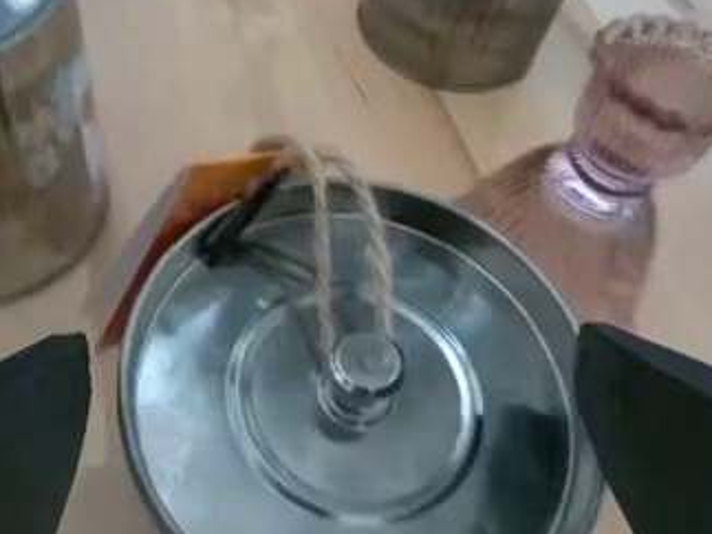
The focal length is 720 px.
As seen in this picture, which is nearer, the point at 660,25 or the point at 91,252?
the point at 660,25

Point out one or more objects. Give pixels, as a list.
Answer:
- silvery holder (336,393)

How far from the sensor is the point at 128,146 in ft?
0.785

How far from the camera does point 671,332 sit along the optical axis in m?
0.241

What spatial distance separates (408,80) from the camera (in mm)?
283

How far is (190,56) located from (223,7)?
3.3 cm

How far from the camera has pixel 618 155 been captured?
179 millimetres

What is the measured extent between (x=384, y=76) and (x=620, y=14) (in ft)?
0.414

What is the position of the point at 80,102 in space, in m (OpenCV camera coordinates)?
(-0.070, -0.041, 0.173)

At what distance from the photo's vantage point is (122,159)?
0.773 feet

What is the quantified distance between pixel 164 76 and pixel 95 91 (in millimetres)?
26

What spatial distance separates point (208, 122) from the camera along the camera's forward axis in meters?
0.252

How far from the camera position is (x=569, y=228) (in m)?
0.202

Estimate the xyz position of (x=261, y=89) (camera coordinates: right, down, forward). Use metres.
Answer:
(-0.036, -0.067, 0.266)

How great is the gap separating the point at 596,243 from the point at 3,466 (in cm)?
16.7

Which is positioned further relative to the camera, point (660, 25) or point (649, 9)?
point (649, 9)

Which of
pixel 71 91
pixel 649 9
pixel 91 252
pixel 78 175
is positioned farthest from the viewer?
pixel 649 9

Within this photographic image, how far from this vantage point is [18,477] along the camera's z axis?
0.078 meters
